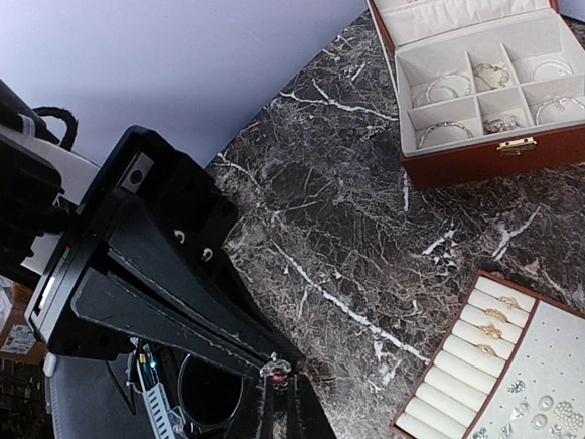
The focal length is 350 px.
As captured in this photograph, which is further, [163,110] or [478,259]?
[163,110]

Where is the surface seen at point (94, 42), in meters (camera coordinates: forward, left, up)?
(0.443, 0.319, 0.286)

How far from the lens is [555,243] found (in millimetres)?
254

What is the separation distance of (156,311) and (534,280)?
30.1 centimetres

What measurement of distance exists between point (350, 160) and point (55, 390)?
2.628ft

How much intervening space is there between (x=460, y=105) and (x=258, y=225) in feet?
1.00

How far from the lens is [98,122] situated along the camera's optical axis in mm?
519

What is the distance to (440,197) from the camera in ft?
1.13

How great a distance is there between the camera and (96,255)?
0.11m

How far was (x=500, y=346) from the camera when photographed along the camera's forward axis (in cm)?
23.0

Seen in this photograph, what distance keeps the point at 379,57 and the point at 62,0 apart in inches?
20.33

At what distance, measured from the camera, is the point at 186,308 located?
103mm

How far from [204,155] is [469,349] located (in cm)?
57.4

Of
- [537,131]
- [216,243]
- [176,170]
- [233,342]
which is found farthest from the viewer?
[537,131]

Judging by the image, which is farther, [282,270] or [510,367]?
[282,270]

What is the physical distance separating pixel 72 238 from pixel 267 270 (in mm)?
326

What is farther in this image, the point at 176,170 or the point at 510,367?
the point at 510,367

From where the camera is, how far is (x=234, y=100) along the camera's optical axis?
2.057 ft

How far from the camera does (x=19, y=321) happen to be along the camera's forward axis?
60.7cm

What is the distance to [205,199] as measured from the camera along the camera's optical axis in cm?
16.2

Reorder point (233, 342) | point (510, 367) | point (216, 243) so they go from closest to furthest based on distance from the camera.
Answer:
point (233, 342) < point (216, 243) < point (510, 367)

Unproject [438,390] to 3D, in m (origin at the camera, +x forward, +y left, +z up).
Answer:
(0.243, -0.121, -0.140)

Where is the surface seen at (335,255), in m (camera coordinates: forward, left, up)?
(0.387, -0.049, -0.040)
